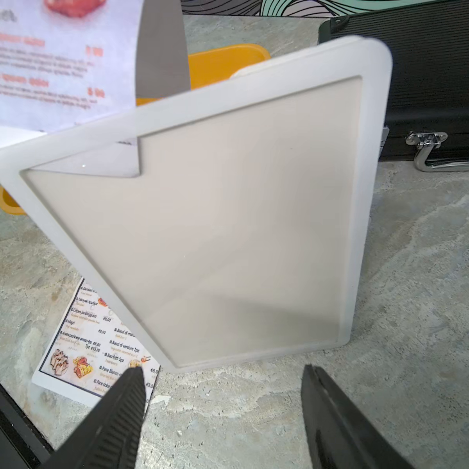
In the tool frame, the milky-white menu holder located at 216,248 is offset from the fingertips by 0.1 cm to the left, 1.4 cm up and 6.6 cm forward.
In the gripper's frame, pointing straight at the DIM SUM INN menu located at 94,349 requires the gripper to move down.
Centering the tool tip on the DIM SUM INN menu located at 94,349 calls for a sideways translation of 13.1 cm to the left.
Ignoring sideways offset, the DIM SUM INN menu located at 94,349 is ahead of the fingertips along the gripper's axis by 13.5 cm.
